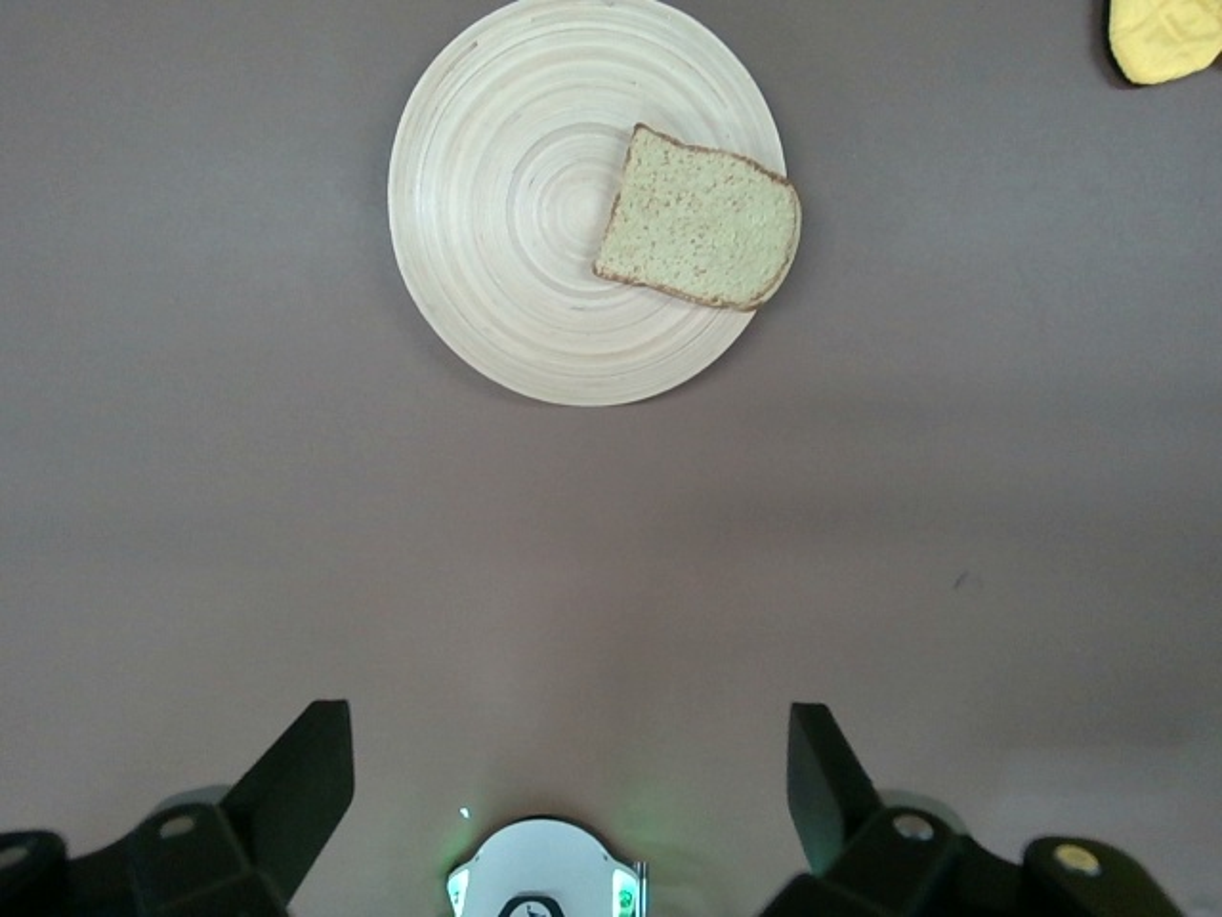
need width of the slice at [707, 224]
A: 30.1 cm B: 14.2 cm
B: 14.2 cm

So how far is the slice at [707, 224] from the plate at [516, 125]?
A: 16.6 cm B: 4.2 cm C: 8.4 cm D: 32.8 cm
A: 16.6 cm

How far is the plate at [516, 125] from where the picture was taken?
A: 56.4 cm B: 554.6 cm C: 120.8 cm D: 258.8 cm
A: 56.4 cm

